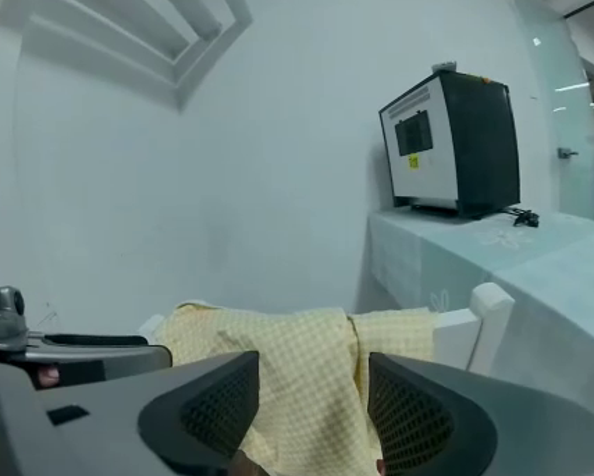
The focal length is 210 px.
By how much does the camera's distance to pixel x=194, y=256 exceed its distance to pixel x=383, y=216? Answer in a sentence. The difference in camera distance, pixel x=194, y=256 minus pixel x=383, y=216, is 15.6 centimetres.
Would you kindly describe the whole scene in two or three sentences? Two dark, textured gripper jaws are in the foreground, with a pale yellow checked cloth draped over a white frame just beyond them. To the right, a boxy black and white machine sits on a table with a pale blue-green covering. The wall behind is plain white, and a glass door with a handle is visible at the far right.
How far is pixel x=363, y=287 from where the picture was taken? Answer in a sentence. From the viewpoint of this photo, pixel x=363, y=287 is 121.1 centimetres away.
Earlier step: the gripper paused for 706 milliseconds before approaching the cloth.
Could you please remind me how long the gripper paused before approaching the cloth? 706 milliseconds
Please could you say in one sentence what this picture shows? A gripper is facing a pale yellow checked cloth draped over a white frame, beside a covered table with a black and white machine on it, in a white-walled room.
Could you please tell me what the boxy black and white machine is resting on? A cloth-covered table
Farther one, the garment at x=298, y=377 or pixel x=487, y=259? Answer in a sentence. In this photo, of the garment at x=298, y=377 and pixel x=487, y=259, the more distant one is pixel x=487, y=259.
